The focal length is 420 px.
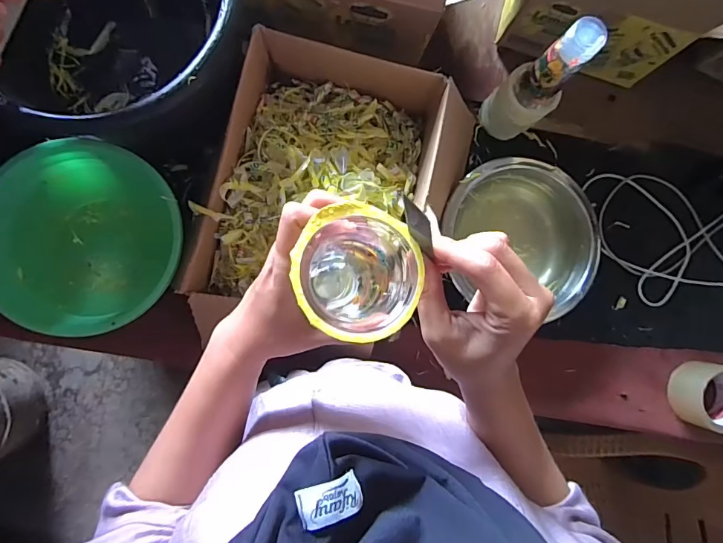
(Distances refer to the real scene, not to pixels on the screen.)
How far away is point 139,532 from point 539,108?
63.7 cm

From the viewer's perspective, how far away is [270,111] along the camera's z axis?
58.4 cm

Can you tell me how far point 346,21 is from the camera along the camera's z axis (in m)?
0.571

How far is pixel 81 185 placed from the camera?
0.551 m

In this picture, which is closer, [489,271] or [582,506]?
[489,271]

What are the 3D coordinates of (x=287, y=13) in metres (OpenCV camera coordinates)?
(-0.100, -0.345, 0.561)

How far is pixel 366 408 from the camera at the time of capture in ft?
1.169

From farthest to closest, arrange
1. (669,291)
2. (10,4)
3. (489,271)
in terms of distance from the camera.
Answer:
(669,291) > (10,4) > (489,271)

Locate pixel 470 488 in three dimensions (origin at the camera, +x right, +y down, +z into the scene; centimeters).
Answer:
(6.6, 13.2, 25.7)

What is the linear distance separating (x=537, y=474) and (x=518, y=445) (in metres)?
0.032

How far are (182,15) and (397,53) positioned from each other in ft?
0.956

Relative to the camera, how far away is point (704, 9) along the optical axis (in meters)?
0.510

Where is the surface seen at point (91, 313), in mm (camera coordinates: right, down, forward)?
(-346, 54, 533)

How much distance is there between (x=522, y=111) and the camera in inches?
23.15

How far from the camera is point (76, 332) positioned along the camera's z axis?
1.631ft

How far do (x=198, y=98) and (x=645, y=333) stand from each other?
0.766 meters

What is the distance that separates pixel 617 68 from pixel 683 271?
13.43 inches

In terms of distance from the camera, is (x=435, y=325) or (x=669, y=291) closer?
(x=435, y=325)

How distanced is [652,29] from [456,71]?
26.3cm

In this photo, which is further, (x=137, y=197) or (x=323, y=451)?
(x=137, y=197)

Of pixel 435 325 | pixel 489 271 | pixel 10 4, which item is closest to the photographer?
pixel 489 271

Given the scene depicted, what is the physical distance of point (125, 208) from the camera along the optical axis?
548 mm

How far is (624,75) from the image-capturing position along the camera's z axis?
2.167 feet
